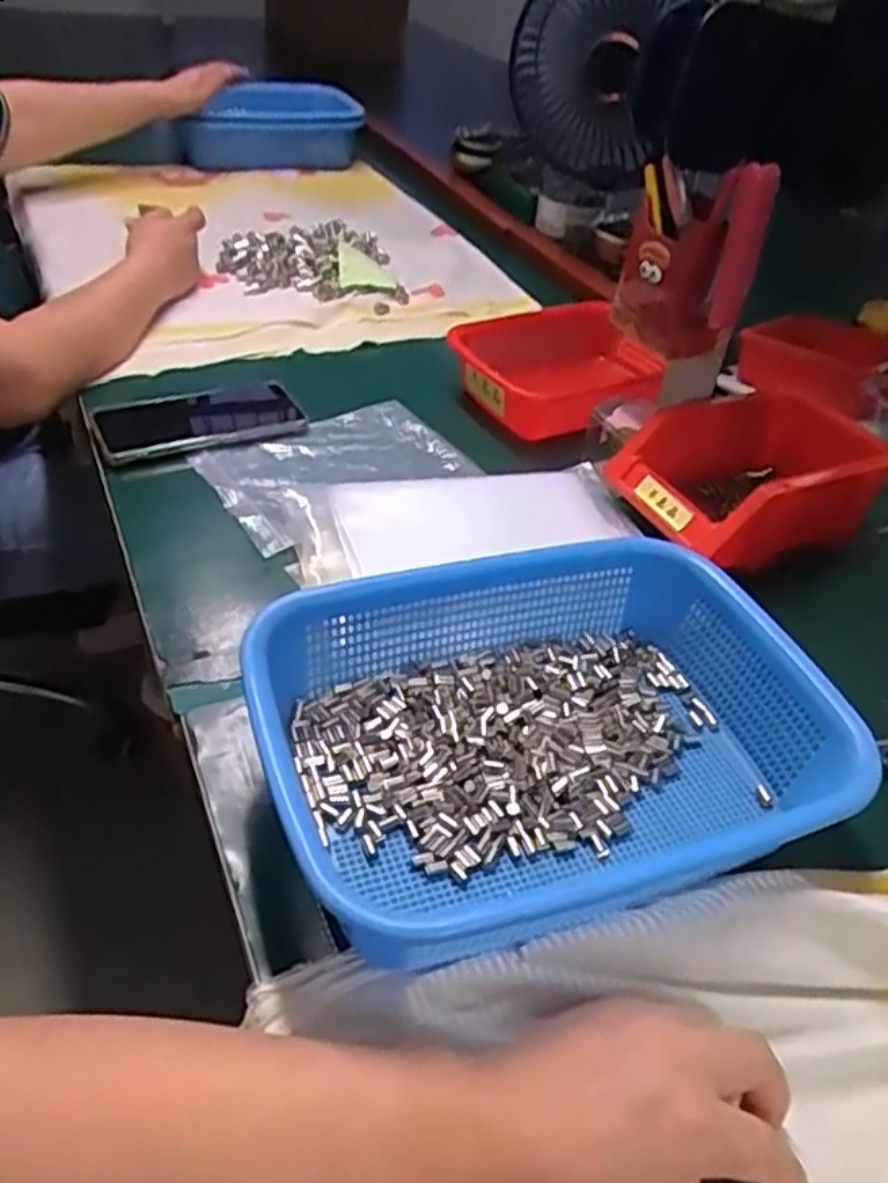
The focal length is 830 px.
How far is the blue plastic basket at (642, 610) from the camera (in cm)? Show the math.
Opposite edges: (276, 811), (809, 657)
Actual size ≈ 29.1 cm
Size in the image = √((809 − 276)² + (811 − 657)²) = 555 px
Depth = focal length × actual size / size in the image = 830 × 29.1 / 555 = 43.5 cm
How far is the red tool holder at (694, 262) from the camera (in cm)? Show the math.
Opposite edges: (737, 166), (688, 358)
Actual size ≈ 13.8 cm
Size in the image = √((737 − 688)² + (358 − 166)²) = 198 px
Depth = focal length × actual size / size in the image = 830 × 13.8 / 198 = 57.8 cm
